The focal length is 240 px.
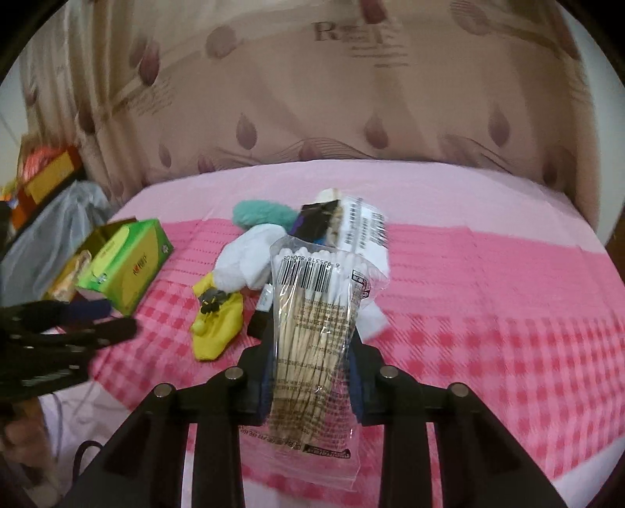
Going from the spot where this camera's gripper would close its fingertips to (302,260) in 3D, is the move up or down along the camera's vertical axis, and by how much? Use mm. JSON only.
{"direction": "up", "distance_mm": 38}

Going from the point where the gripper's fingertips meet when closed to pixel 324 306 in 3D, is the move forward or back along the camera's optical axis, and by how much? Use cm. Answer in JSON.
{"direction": "back", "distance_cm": 2.3}

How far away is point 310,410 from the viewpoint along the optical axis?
9.0cm

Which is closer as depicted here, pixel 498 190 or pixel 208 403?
pixel 208 403

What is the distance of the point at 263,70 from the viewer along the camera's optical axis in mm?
332

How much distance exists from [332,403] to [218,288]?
0.133 m

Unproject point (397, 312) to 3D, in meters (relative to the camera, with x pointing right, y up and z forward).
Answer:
(0.071, -0.040, 0.190)

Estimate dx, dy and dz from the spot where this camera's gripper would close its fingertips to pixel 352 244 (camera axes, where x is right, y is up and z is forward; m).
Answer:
(0.035, 0.054, 0.091)

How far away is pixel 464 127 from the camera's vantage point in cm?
32.1

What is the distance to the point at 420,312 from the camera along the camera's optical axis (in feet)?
0.607

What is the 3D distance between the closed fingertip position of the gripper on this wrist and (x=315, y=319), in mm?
28

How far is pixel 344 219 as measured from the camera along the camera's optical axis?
24.3 centimetres

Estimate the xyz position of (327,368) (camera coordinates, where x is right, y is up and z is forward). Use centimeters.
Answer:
(0.6, -4.5, 9.7)

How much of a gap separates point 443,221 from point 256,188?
301 mm

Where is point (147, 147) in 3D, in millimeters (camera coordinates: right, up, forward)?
(-465, 328, 508)

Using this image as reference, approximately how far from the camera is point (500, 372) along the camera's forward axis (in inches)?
5.08

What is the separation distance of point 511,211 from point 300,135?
0.395 m

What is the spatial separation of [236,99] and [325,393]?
19.98 inches

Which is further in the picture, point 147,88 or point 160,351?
point 147,88

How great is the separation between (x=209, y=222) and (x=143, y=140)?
17.98 inches

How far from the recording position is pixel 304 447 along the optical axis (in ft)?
0.274

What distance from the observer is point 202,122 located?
17.22 inches

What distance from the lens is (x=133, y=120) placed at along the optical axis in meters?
0.442

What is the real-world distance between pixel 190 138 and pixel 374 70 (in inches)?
17.09

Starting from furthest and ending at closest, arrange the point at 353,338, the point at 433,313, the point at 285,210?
the point at 285,210, the point at 433,313, the point at 353,338

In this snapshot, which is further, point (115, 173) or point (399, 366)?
point (115, 173)

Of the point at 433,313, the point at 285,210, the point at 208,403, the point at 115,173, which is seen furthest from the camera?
the point at 115,173
